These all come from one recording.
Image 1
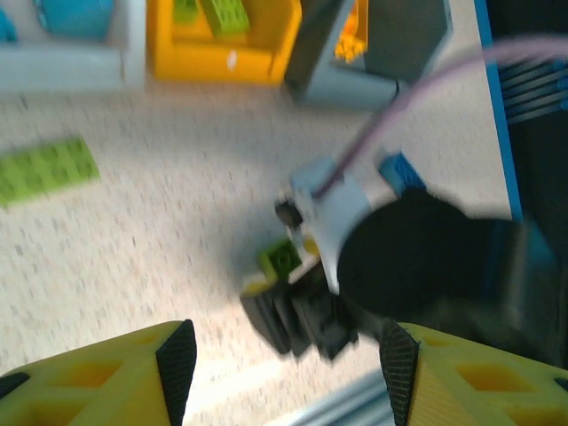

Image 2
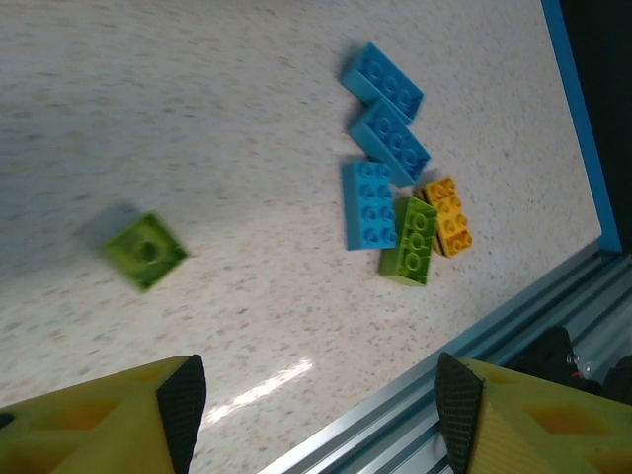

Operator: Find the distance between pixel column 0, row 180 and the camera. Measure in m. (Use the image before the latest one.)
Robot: Somewhere near 0.223 m.
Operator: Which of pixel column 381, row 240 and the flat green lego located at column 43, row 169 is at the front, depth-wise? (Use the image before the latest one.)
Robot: Pixel column 381, row 240 is the nearer one.
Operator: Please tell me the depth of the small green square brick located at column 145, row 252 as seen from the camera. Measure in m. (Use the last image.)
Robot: Roughly 0.198 m.
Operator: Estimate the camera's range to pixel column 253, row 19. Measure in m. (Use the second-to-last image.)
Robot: 0.340 m from the camera.
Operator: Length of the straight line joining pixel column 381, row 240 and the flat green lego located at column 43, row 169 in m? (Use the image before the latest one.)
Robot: roughly 0.231 m
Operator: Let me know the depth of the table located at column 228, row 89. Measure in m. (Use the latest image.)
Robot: I'd estimate 0.252 m.
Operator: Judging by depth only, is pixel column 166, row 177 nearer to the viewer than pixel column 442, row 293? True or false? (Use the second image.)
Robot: true
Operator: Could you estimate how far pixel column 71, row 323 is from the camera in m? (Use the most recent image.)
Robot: 0.195 m, roughly.
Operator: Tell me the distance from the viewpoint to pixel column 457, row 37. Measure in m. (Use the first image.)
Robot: That's 0.597 m.
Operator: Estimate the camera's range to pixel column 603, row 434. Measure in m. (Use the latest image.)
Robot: That's 0.058 m.
